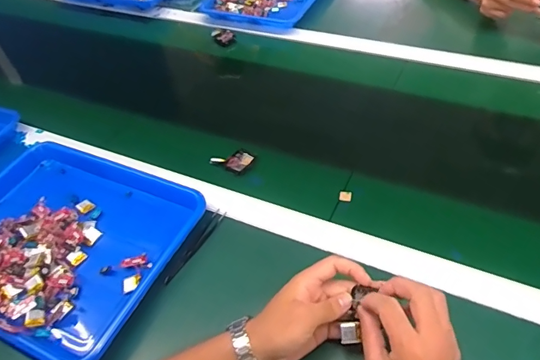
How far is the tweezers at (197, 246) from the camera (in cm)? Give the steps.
Edge pixels: (221, 212), (167, 285)
True span across the view ≈ 12.0 cm
Span in pixels = √((221 − 167)² + (285 − 212)²) = 91 px
Focal length ≈ 430 px
Distance from the camera = focal length × true span / span in pixels = 430 × 12.0 / 91 = 56.7 cm
